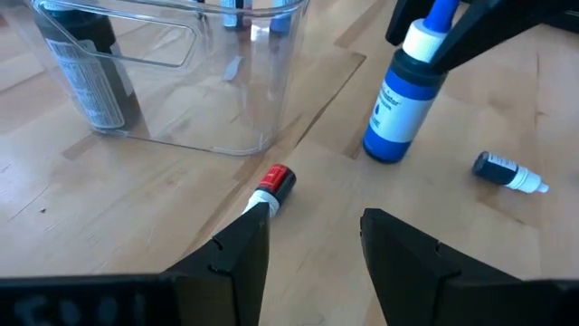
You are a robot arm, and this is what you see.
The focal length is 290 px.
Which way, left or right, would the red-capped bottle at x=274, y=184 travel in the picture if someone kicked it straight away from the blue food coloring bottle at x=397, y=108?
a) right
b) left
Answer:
b
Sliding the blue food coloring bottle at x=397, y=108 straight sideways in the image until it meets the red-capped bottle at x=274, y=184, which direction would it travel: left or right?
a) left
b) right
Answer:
a
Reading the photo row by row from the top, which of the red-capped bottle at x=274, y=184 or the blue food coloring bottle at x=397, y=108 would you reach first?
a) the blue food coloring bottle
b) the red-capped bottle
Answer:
a
